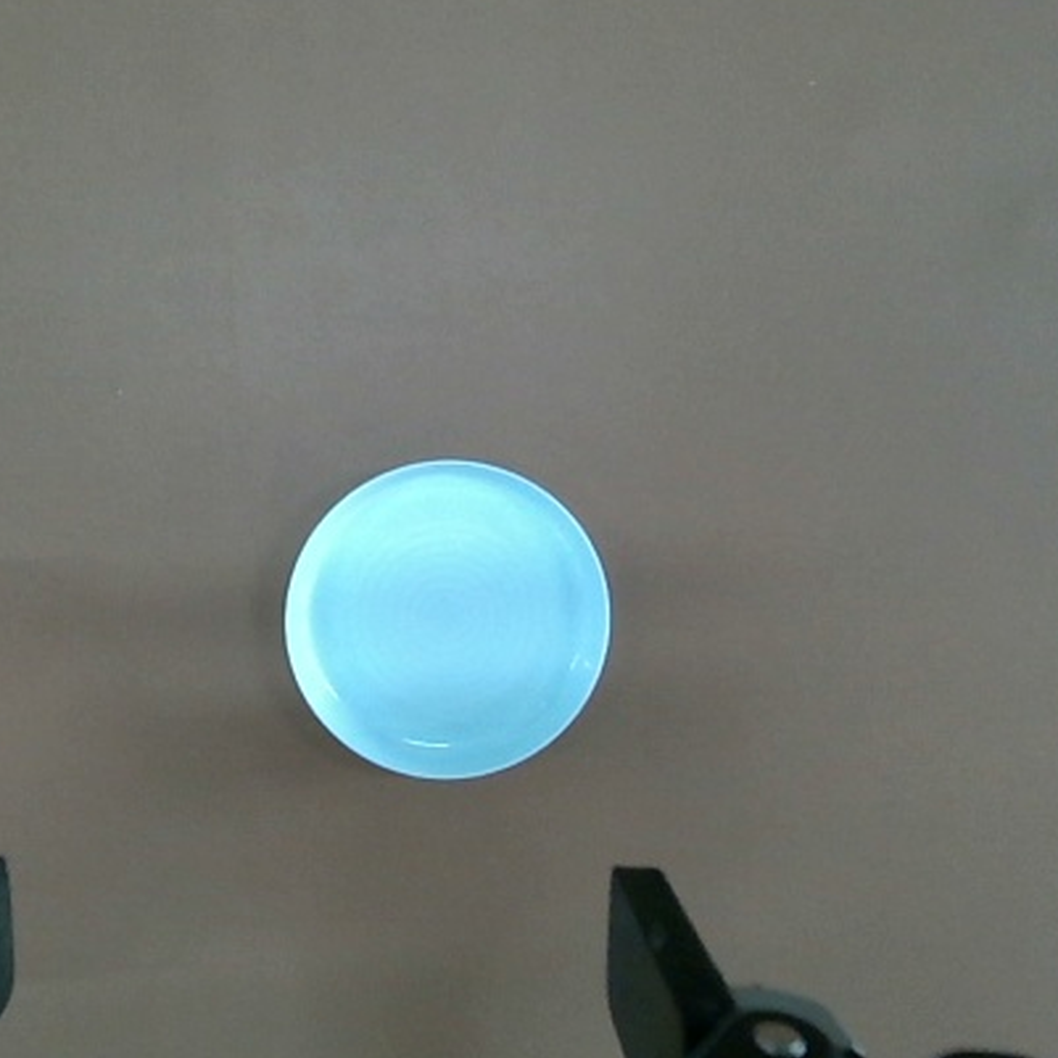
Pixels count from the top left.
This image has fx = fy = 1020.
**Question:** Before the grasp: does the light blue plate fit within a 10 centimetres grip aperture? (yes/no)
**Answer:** No

